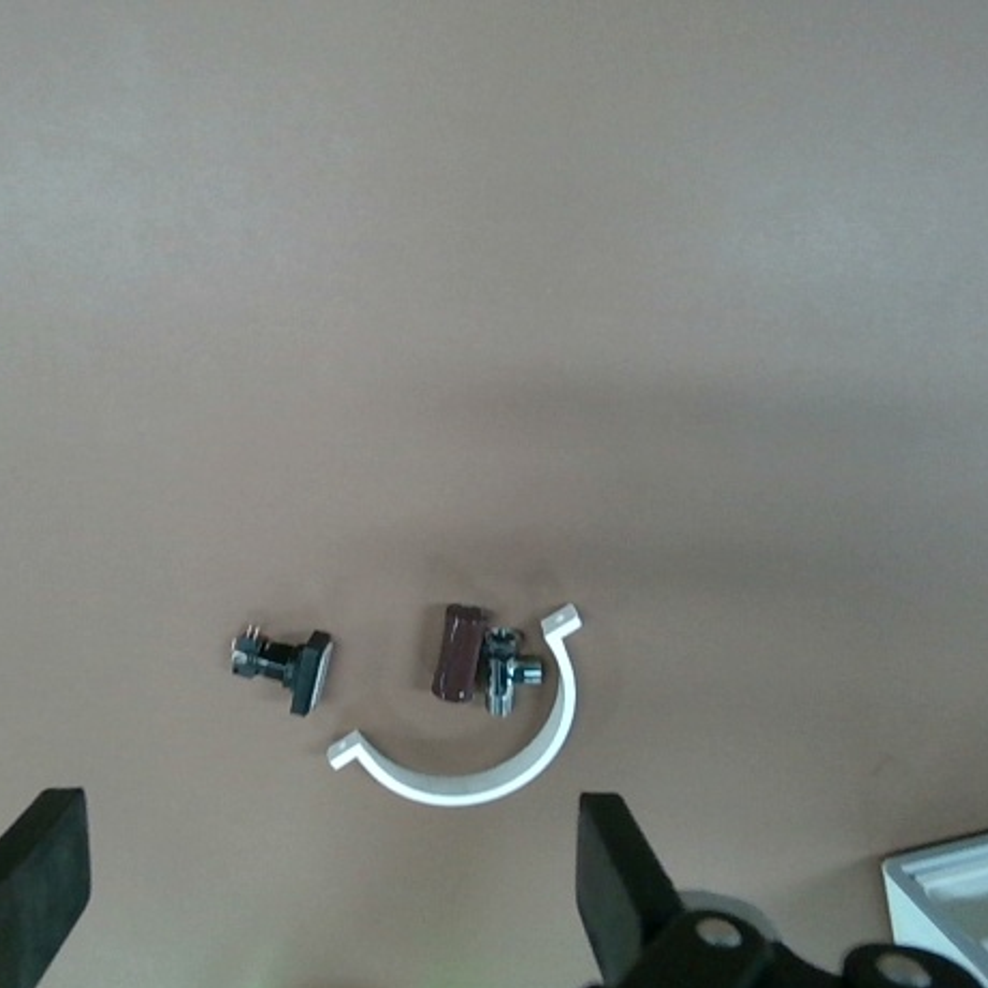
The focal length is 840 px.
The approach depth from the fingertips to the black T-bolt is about 0.390 m.
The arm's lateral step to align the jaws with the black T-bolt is 0.056 m left.
